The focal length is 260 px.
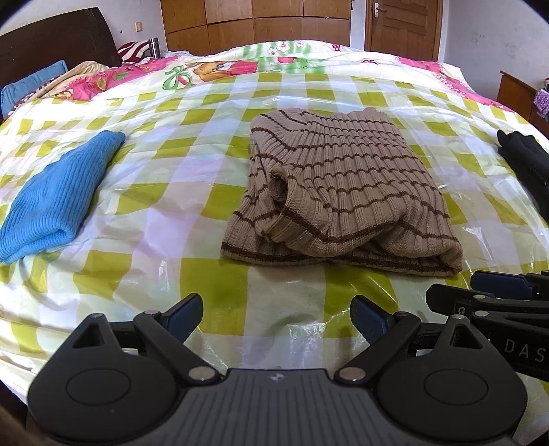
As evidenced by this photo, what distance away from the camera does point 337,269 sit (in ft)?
0.604

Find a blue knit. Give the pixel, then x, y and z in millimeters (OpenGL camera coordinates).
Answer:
(58,196), at (-253, 50, -216)

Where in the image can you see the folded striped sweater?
[340, 192]

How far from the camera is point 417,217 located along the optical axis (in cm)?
17.0

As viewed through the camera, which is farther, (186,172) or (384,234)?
(186,172)

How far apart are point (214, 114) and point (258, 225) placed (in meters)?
0.313

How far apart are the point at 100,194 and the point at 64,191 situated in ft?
0.187

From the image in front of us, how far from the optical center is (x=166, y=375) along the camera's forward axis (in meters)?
0.056

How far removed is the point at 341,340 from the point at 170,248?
15.2cm

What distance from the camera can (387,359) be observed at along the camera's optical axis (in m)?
0.064

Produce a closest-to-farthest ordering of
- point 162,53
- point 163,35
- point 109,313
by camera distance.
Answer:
point 109,313 < point 162,53 < point 163,35

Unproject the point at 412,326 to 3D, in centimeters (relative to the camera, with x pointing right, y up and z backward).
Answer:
(4.8, -3.1, -7.8)

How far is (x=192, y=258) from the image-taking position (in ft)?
0.634

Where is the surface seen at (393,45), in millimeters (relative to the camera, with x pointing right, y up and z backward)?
(1265, 2088, -1967)

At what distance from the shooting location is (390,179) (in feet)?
0.645

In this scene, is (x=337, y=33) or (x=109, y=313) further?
(x=337, y=33)

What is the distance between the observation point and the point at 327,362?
147mm

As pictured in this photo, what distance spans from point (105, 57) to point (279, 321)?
1.633 metres

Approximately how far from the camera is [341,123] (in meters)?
0.302
